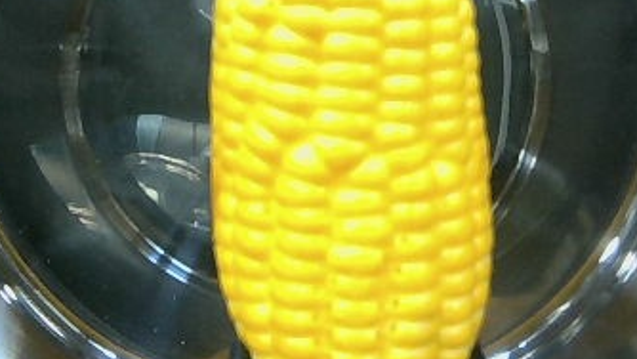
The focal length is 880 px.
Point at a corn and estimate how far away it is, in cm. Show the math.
Pixel: (348, 123)
Opposite edges: (213, 105), (482, 101)
Apparent size = sqrt((482 - 213)^2 + (105 - 101)^2) = 269 px
Physical size: about 4.1 cm
Depth = focal length * physical size / apparent size = 880 * 4.1 / 269 = 13.4 cm
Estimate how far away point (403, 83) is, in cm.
12.5
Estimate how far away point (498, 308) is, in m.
0.25
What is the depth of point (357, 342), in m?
0.13
